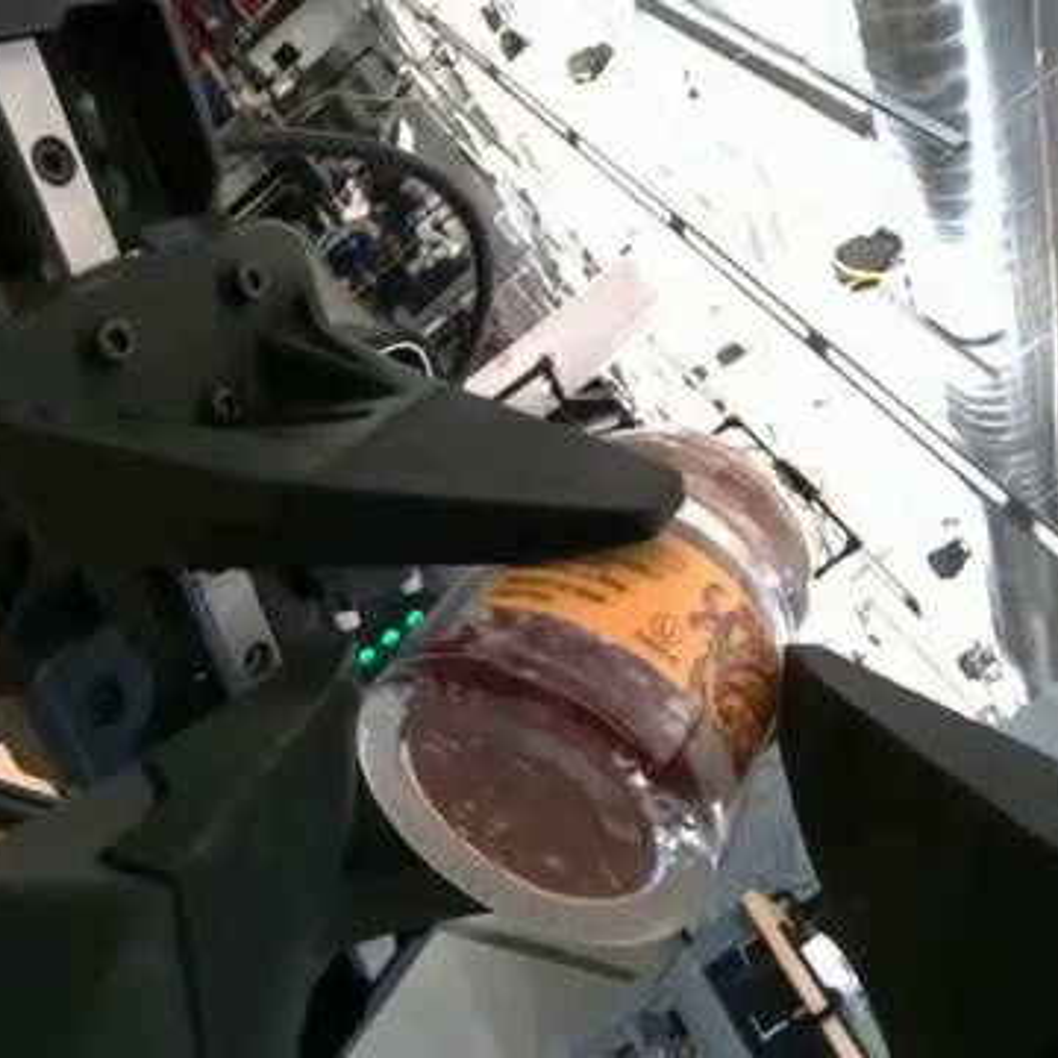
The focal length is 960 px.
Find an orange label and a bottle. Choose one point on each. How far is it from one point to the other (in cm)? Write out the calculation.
Orange label: at (653, 592), depth ≈ 9.7 cm
Bottle: at (568, 709), depth ≈ 8.9 cm
Difference across the image ≈ 1.4 cm
Depth difference = 9.7 - 8.9 = 0.8 cm
Total distance = sqrt(difference across the image^2 + depth difference^2) = sqrt(1.4^2 + 0.8^2) = 1.6 cm
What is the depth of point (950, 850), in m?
0.07
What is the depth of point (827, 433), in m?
4.32
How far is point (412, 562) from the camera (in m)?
0.11
